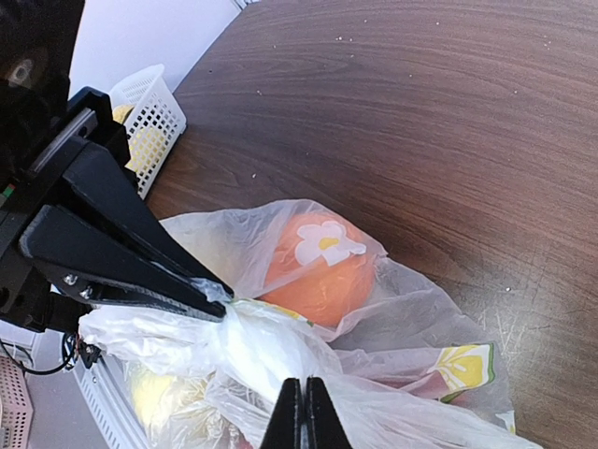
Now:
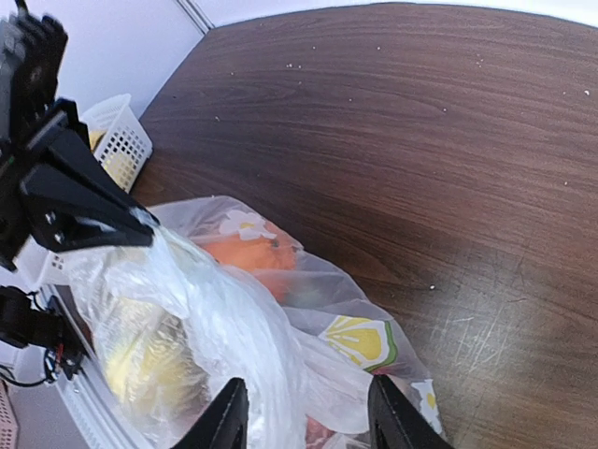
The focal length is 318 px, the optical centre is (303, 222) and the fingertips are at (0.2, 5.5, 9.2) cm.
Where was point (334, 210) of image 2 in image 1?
[396, 195]
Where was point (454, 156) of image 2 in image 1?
[529, 143]
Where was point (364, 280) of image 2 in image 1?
[432, 277]
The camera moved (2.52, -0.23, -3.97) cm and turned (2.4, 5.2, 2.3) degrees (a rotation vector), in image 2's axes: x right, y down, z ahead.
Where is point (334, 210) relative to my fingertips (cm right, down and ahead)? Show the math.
In image 1: (396, 195)
Lens distortion: too large to triangulate
Depth ≈ 31.2 cm
Right of the camera = (x − centre x) × depth / focal length = (334 − 303) × 31.2 / 318 = 3.0 cm
Down from the camera = (y − centre y) × depth / focal length = (210 − 222) × 31.2 / 318 = -1.2 cm
Offset = (right, down, depth) − fingertips = (3.0, -1.2, 31.2) − (0.2, 5.5, 9.2) = (2.8, -6.7, 22.0) cm
Between the fingers? no
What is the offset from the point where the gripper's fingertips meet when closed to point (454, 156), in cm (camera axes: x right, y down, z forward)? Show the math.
In image 1: (529, 143)
Lens distortion: too large to triangulate
Depth ≈ 28.0 cm
Right of the camera ≈ 14.7 cm
Down from the camera ≈ -6.4 cm
Offset = (right, down, depth) − fingertips = (14.7, -6.4, 28.0) − (0.2, 5.5, 9.2) = (14.5, -11.9, 18.8) cm
Between the fingers? no
